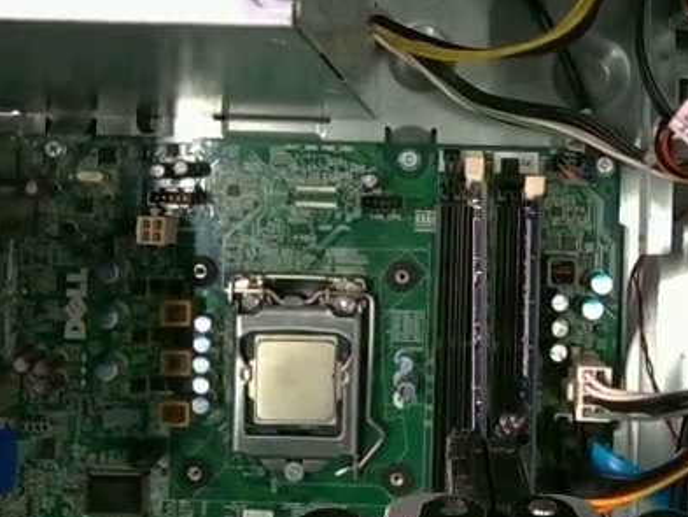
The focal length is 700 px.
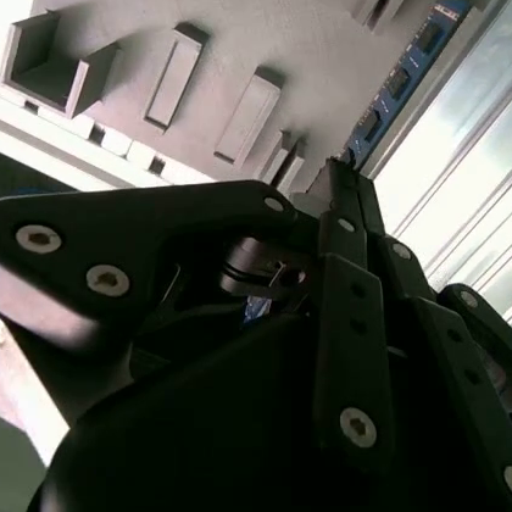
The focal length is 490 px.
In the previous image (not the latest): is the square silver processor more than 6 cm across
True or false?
False
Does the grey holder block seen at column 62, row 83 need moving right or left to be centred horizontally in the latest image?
right
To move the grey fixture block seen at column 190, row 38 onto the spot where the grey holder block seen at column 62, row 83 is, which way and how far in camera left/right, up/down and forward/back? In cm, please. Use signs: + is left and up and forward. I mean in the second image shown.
+7.1, -2.0, +0.9
